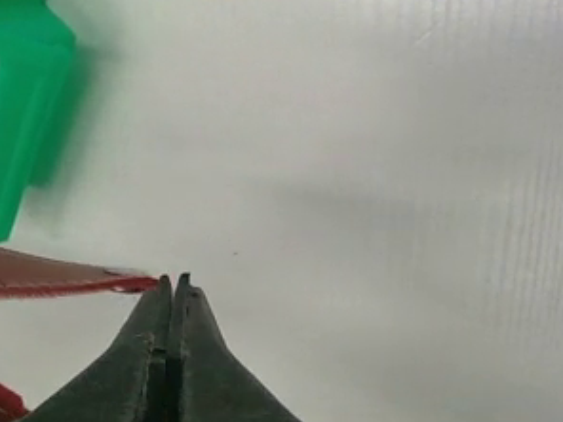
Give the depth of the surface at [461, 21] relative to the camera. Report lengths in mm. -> 238 millimeters.
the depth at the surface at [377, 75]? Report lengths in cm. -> 25.9 centimeters.
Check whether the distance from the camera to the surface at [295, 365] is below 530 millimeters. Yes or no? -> Yes.
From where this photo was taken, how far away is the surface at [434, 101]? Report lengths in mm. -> 249 millimeters.
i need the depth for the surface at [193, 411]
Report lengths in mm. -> 83 millimeters.
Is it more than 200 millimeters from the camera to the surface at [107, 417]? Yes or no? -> No.
